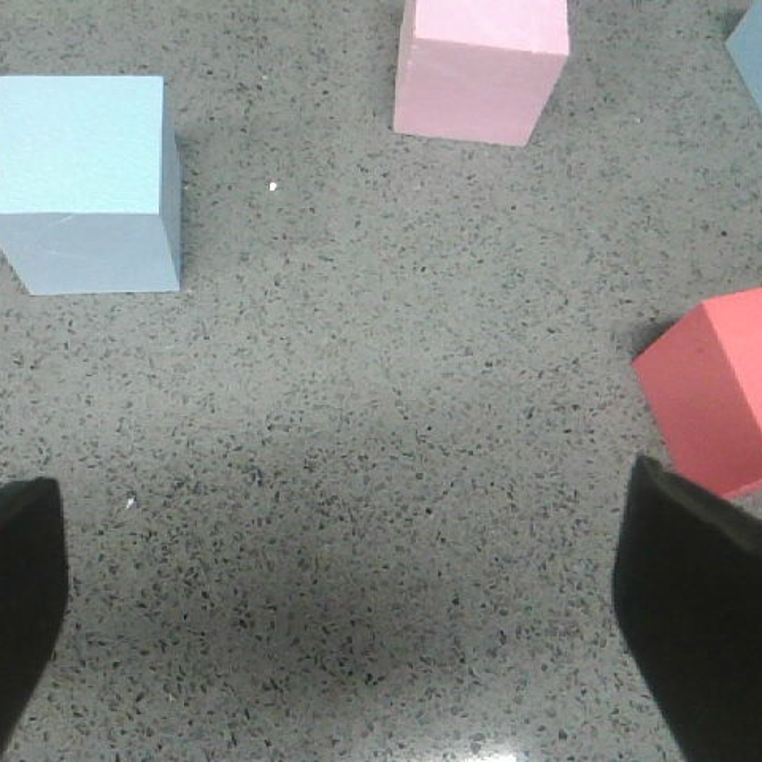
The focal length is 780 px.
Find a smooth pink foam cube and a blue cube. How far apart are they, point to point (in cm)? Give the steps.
Smooth pink foam cube: pixel (483, 62), depth ≈ 31.5 cm
Blue cube: pixel (80, 199), depth ≈ 26.7 cm
Difference in the image plane ≈ 16.0 cm
Depth difference = 31.5 - 26.7 = 4.8 cm
Total distance = sqrt(difference in the image plane^2 + depth difference^2) = sqrt(16.0^2 + 4.8^2) = 16.7 cm
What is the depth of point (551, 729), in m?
0.268
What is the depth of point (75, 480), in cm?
28.9
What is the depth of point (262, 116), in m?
0.360
